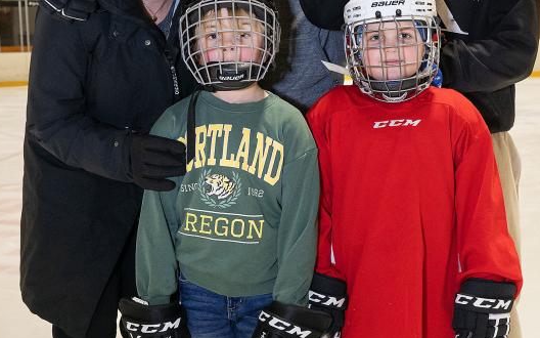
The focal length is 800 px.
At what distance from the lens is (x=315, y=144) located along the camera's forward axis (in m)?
1.46

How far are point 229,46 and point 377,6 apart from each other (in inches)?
10.9

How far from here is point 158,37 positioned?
5.21ft

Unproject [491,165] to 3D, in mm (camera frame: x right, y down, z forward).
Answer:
(413, -7, 1478)

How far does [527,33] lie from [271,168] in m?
0.62

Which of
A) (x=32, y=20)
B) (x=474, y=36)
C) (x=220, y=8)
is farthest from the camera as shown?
(x=32, y=20)

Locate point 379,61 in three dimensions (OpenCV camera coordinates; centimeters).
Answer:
(20, -19, 145)

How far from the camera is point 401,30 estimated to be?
1.43 meters

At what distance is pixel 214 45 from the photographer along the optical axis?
4.62 ft

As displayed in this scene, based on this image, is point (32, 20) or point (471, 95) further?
point (32, 20)

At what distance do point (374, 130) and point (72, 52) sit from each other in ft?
1.94

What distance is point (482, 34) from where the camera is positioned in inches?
66.9

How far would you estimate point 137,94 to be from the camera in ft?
5.30

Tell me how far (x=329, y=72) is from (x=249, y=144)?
1.51ft

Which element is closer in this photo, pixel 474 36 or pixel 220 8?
pixel 220 8

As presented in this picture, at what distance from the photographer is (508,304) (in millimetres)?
1419

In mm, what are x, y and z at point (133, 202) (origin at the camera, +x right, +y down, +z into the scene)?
(-290, 71, 1710)

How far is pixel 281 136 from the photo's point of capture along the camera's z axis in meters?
1.44

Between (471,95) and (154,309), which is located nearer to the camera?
(154,309)

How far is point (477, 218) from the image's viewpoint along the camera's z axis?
145 centimetres

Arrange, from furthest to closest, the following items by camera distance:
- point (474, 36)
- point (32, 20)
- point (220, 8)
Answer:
point (32, 20) → point (474, 36) → point (220, 8)

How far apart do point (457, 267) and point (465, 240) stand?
83mm

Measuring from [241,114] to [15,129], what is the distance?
661cm
